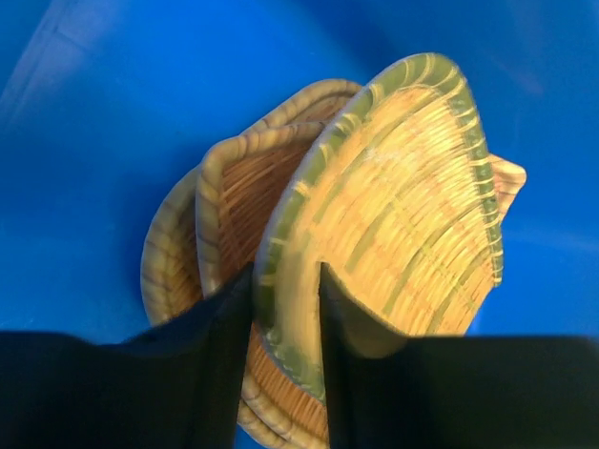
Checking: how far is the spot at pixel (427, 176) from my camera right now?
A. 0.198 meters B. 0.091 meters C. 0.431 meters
A.
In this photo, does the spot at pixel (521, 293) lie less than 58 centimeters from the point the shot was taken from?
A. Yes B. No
A.
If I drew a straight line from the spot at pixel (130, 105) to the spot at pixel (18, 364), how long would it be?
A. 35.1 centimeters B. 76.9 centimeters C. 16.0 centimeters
C.
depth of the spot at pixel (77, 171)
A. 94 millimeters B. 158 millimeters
B.
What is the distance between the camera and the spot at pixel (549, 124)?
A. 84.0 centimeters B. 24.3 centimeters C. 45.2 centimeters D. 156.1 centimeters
B.
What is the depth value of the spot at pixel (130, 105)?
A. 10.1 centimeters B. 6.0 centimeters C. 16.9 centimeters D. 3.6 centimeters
C.
